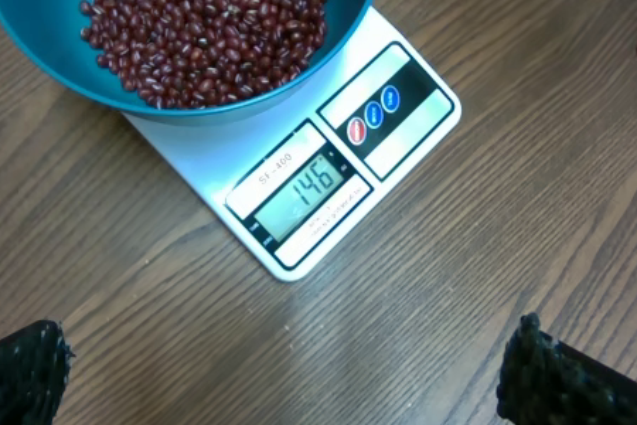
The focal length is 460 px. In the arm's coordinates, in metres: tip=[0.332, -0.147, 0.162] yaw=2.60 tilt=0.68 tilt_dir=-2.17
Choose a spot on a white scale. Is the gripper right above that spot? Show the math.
White scale: pixel (292, 170)
Spot straight below the gripper: (274, 311)
Gap right in the picture: about 0.008 m
Gap up in the picture: about 0.077 m
Picture right, in the arm's axes = (cos(yaw), sin(yaw)) = (cos(2.60), sin(2.60)) = (-0.857, 0.516)
Picture up, in the arm's axes = (-sin(yaw), cos(yaw)) = (-0.516, -0.857)
Move = gap right * picture right + gap up * picture up = 0.008 * (-0.857, 0.516) + 0.077 * (-0.516, -0.857) = (-0.047, -0.062) m
Goal = tip + move = (0.332, -0.147) + (-0.047, -0.062) = (0.285, -0.209) m
Length of the move = sqrt((-0.047)^2 + (-0.062)^2) = 0.078 m
Lined up (within 0.02 m)? 0.078 >= 0.02, so no
